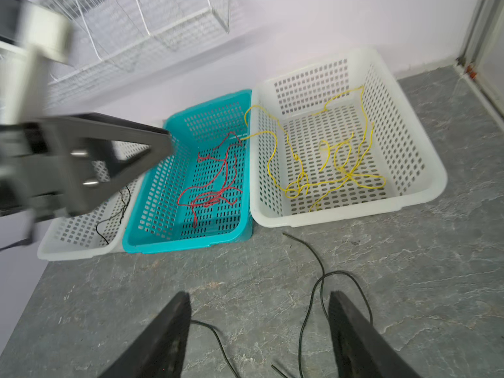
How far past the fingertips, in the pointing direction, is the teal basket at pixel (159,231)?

~12.5 inches

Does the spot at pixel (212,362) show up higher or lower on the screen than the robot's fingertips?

lower

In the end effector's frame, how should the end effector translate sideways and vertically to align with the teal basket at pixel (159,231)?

8.4 inches left and 8.8 inches down

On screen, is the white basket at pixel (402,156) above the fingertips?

yes

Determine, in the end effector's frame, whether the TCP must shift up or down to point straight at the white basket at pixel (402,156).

down

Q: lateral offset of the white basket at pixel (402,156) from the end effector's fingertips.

9.1 inches right

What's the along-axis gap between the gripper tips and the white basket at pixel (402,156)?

~10.3 inches

